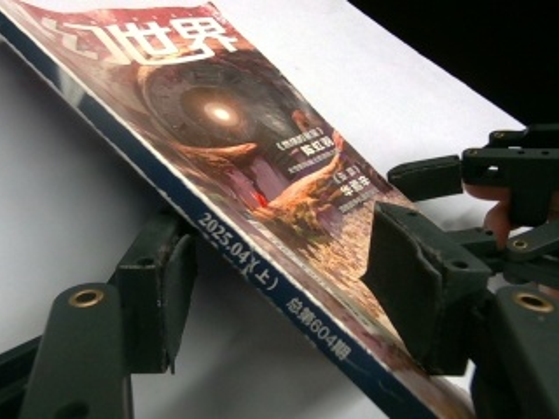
depth from camera for the point at (x=55, y=68) 95 mm
Camera distance of the point at (x=123, y=400)? 47 mm
am i right that the point at (x=135, y=137) is further from camera than the point at (x=44, y=257)
Reply YES or NO. NO
Nearer to camera: the point at (x=247, y=199), or the point at (x=446, y=110)? the point at (x=247, y=199)
